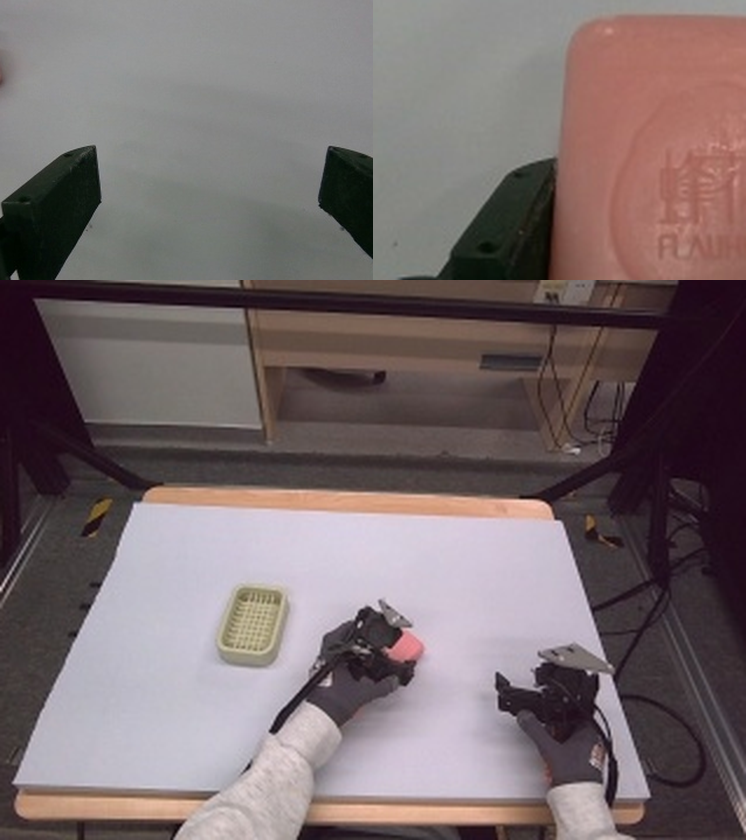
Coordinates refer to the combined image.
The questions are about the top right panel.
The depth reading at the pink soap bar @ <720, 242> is 0.07 m.
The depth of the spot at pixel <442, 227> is 0.11 m.
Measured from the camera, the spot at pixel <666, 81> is 0.08 m away.
